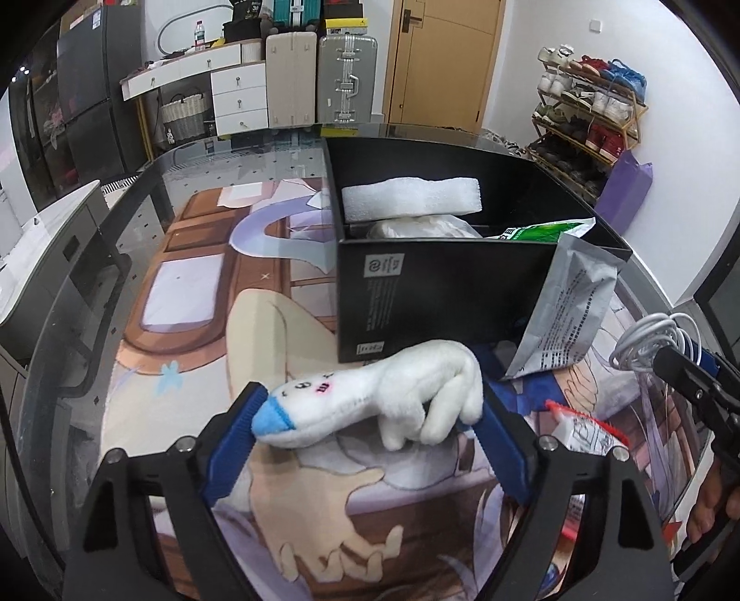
Q: Is the spot at (436, 224) located more distant from the camera compared to the white plush toy near (371, 407)? (Y/N)
A: Y
Q: How far is the white plush toy near (371, 407) located from the black box near (439, 296)?
A: 5.1 centimetres
Q: The black box near (439, 296) or the spot at (409, 199), which one's closer?
A: the black box near (439, 296)
Q: Farther one, the spot at (215, 300) or the spot at (353, 343)?
A: the spot at (215, 300)
Q: The spot at (293, 389) vs the spot at (517, 208): is the first one farther from the camera? (Y/N)
A: N
Q: From the viewpoint of this shot, is the spot at (436, 506) under 8 centimetres away? (Y/N)
A: N
Q: Measure the spot at (293, 389) to the spot at (436, 506), straight line.
A: 8.0 centimetres
